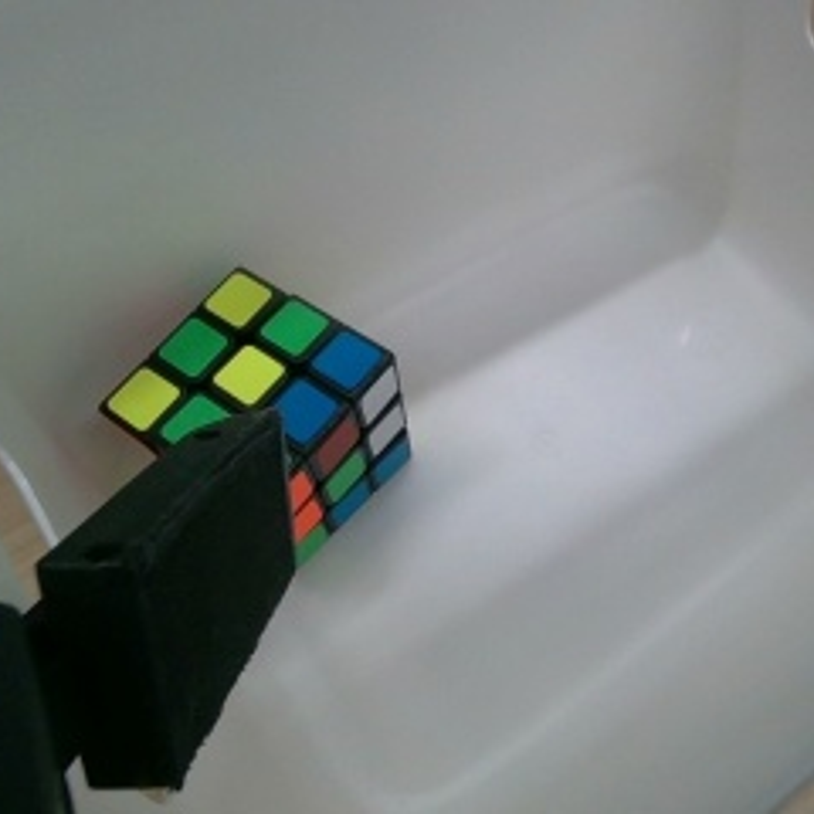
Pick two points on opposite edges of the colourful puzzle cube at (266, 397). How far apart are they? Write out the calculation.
Physical size ≈ 7.6 cm
Opposite edges: (174, 329), (381, 483)
Size in the image = √((381 − 174)² + (483 − 329)²) = 258 px
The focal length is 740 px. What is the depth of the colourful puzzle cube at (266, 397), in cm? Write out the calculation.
Depth = focal length × physical size ÷ size in the image = 740 × 7.6 ÷ 258 = 21.8 cm
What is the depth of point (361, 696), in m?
0.218
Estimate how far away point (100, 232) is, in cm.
18.2
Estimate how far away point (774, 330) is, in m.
0.283
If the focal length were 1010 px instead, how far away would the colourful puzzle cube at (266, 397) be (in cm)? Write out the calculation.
Depth = focal length × physical size ÷ size in the image = 1010 × 7.6 ÷ 258 = 29.8 cm
